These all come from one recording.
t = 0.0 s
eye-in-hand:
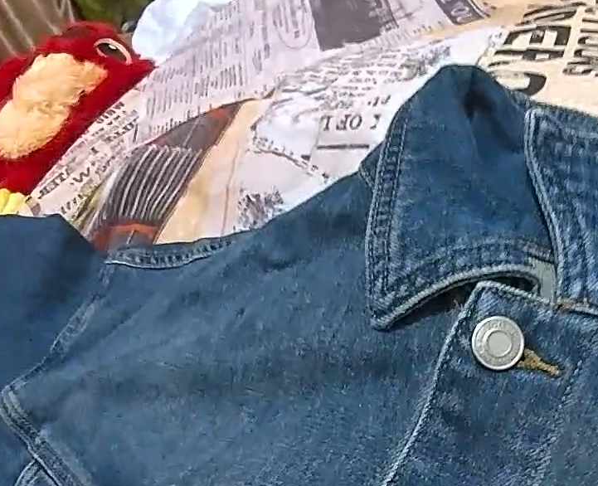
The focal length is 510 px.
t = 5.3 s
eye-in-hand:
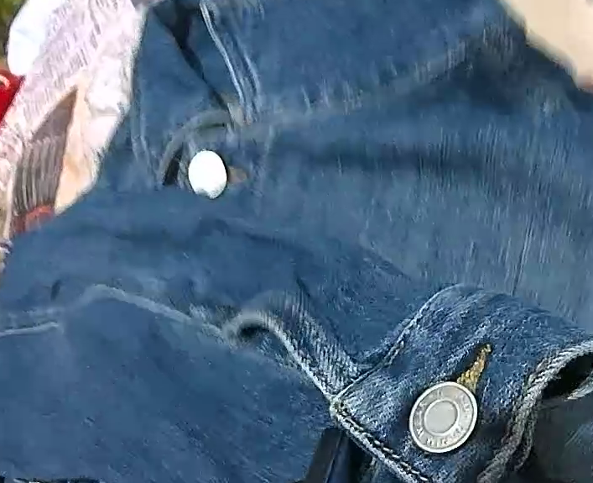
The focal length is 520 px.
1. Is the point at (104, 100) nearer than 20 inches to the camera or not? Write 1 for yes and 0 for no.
1
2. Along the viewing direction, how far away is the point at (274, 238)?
about 7.2 inches
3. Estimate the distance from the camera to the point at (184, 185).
about 8.9 inches
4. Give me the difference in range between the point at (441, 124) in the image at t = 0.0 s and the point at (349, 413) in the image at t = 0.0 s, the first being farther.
about 1.1 inches
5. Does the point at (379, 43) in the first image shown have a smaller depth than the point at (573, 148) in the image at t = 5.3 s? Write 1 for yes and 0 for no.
0
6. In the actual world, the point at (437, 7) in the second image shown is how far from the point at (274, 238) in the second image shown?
about 4.0 inches
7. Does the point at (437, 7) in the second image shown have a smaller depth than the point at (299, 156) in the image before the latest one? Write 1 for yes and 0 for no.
1
